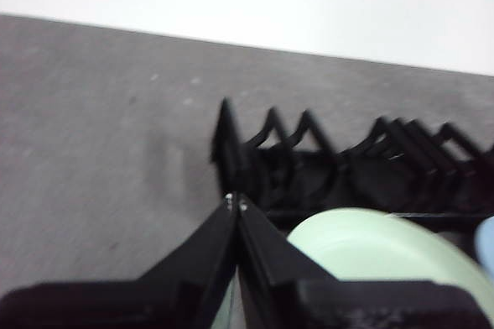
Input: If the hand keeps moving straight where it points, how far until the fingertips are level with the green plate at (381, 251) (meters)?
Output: about 0.188 m
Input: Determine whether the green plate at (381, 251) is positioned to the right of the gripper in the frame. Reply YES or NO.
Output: YES
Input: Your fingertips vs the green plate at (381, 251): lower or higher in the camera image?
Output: higher
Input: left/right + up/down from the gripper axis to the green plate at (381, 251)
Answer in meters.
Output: right: 0.139 m, down: 0.165 m
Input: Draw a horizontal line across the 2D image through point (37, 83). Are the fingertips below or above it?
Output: below
